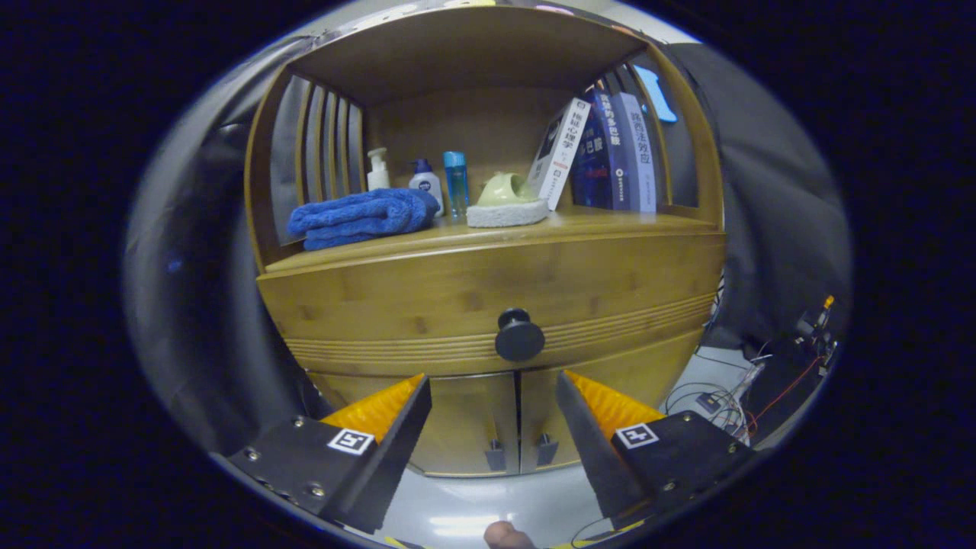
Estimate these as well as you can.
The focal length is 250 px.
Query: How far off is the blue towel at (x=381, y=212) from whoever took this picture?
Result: Its depth is about 23.5 cm.
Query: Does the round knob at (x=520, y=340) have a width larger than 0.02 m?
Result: Yes.
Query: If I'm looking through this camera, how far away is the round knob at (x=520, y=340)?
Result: That's 19.0 cm.
